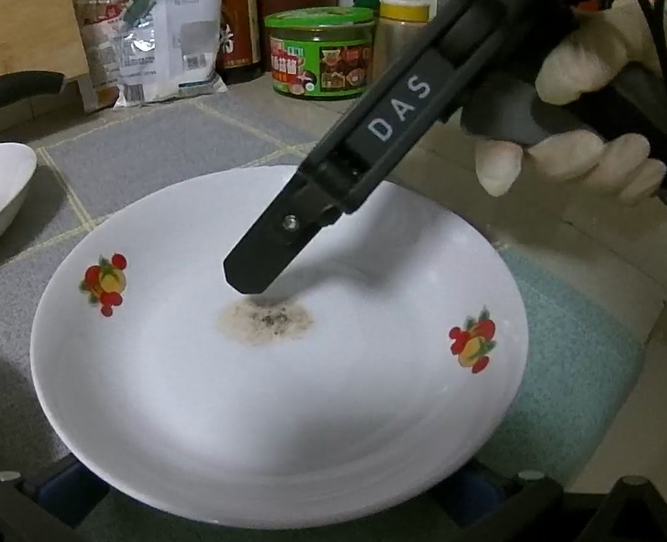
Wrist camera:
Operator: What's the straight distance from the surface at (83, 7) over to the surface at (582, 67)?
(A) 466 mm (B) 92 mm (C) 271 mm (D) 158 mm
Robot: (A) 466 mm
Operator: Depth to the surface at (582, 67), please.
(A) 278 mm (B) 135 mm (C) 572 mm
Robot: (B) 135 mm
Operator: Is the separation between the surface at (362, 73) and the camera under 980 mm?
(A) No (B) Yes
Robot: (B) Yes
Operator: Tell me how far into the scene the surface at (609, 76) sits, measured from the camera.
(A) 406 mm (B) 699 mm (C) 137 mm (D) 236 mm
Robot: (C) 137 mm
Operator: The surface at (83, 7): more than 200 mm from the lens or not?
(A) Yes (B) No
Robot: (A) Yes
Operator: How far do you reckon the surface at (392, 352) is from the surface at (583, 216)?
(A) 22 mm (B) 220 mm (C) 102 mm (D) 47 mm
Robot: (B) 220 mm
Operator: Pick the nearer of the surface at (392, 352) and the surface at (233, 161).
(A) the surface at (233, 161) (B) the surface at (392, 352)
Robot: (B) the surface at (392, 352)
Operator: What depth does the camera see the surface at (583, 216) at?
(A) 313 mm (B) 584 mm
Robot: (A) 313 mm
